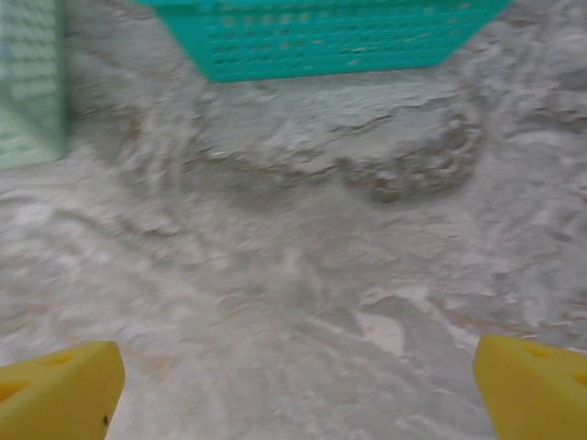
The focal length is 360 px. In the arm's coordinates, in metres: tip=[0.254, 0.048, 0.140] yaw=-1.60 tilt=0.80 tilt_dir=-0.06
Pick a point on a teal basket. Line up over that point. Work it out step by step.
Teal basket: pixel (239, 40)
Where the gripper would land: (292, 355)
Offset right in the picture: about -0.030 m
Offset up in the picture: about 0.177 m
Picture right, in the arm's axes = (cos(yaw), sin(yaw)) = (cos(-1.60), sin(-1.60)) = (-0.029, -1.000)
Picture up, in the arm's axes = (-sin(yaw), cos(yaw)) = (1.000, -0.029)
Move = offset right * picture right + offset up * picture up = -0.030 * (-0.029, -1.000) + 0.177 * (1.000, -0.029) = (0.178, 0.025) m
Target = tip + move = (0.254, 0.048) + (0.178, 0.025) = (0.432, 0.073) m
Length of the move = sqrt(0.178^2 + 0.025^2) = 0.180 m
Lined up before the move (within 0.02 m)? 0.180 >= 0.02, so no
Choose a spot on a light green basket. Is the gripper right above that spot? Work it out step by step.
Light green basket: pixel (31, 23)
Where the gripper would land: (292, 355)
Offset right in the picture: about -0.163 m
Offset up in the picture: about 0.198 m
Picture right, in the arm's axes = (cos(yaw), sin(yaw)) = (cos(-1.60), sin(-1.60)) = (-0.029, -1.000)
Picture up, in the arm's axes = (-sin(yaw), cos(yaw)) = (1.000, -0.029)
Move = offset right * picture right + offset up * picture up = -0.163 * (-0.029, -1.000) + 0.198 * (1.000, -0.029) = (0.203, 0.157) m
Target = tip + move = (0.254, 0.048) + (0.203, 0.157) = (0.457, 0.205) m
Length of the move = sqrt(0.203^2 + 0.157^2) = 0.257 m
Lined up (within 0.02 m)? 0.257 >= 0.02, so no
